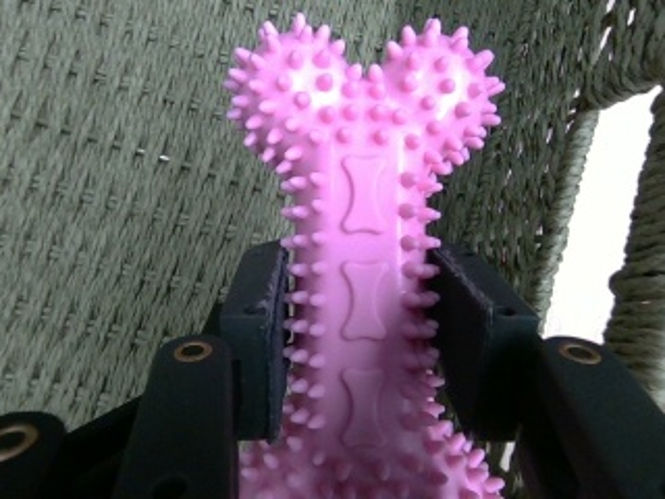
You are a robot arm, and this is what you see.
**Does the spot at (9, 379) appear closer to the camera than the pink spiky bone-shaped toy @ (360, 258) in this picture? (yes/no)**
No

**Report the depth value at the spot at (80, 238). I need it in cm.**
18.3

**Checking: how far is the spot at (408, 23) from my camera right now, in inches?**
8.0

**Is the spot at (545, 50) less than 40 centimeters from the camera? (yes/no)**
Yes

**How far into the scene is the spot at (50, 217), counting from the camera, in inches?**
7.2

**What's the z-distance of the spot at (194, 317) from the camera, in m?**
0.189

